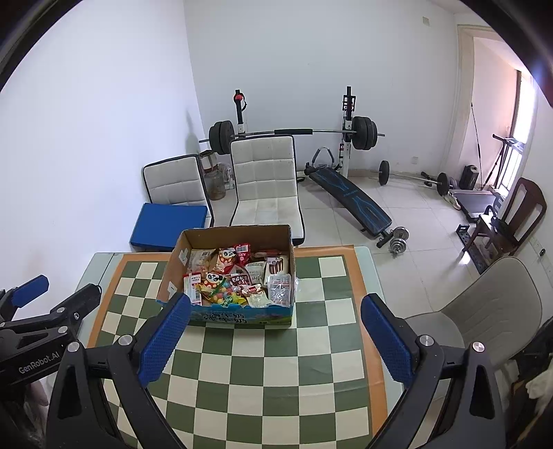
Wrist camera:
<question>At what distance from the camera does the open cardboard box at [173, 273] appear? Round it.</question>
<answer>57 cm</answer>
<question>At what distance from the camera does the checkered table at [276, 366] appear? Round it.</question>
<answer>48 cm</answer>
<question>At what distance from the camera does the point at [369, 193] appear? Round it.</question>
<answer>215 cm</answer>
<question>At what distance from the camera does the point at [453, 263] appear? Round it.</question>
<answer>142 cm</answer>
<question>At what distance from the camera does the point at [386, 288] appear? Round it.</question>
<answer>137 cm</answer>
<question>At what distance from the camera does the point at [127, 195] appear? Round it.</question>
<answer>102 cm</answer>
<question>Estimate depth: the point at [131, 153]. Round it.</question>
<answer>101 cm</answer>
